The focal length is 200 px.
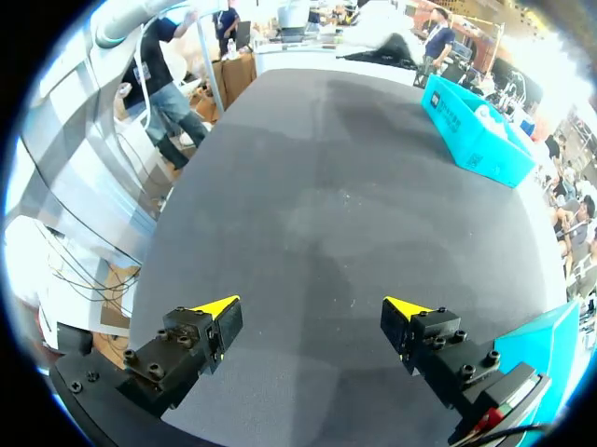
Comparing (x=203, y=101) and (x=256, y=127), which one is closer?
(x=256, y=127)

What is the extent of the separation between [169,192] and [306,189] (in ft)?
4.261

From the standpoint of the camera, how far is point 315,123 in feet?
1.394

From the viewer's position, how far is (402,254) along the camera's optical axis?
27.5cm

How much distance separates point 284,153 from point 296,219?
0.157m

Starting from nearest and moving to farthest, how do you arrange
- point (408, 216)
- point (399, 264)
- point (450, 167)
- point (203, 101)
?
1. point (399, 264)
2. point (408, 216)
3. point (450, 167)
4. point (203, 101)

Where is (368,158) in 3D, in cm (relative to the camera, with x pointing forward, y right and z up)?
(36.9, 11.6, 14.3)

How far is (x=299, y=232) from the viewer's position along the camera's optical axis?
29.0 centimetres

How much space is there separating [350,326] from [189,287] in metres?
0.235

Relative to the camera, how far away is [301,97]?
0.500m

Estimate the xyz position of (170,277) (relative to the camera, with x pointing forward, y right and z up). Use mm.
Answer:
(248, -227, -77)

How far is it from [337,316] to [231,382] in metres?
0.173

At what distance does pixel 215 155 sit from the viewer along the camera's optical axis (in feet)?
1.222

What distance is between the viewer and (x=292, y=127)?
415 mm

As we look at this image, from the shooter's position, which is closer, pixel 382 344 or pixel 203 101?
pixel 382 344

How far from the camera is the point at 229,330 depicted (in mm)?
86

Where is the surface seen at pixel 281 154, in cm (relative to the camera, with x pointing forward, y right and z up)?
(36.9, -6.1, 15.0)

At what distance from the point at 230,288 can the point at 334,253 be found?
15.4 cm

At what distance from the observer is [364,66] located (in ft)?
3.192

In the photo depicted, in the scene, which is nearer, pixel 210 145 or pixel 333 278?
pixel 333 278

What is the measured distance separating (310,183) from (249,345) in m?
0.271

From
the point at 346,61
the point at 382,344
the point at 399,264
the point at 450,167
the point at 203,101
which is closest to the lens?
the point at 382,344

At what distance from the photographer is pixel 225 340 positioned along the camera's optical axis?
0.080 meters
